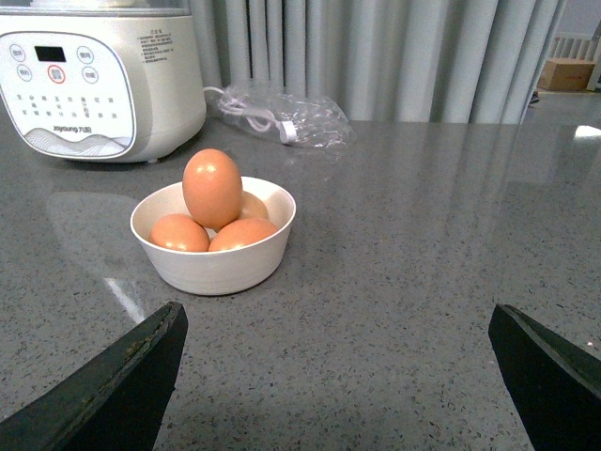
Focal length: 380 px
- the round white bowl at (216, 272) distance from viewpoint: 23.9 centimetres
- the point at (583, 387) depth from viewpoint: 7.1 centimetres
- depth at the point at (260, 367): 21.4 centimetres
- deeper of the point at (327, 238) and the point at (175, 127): the point at (175, 127)
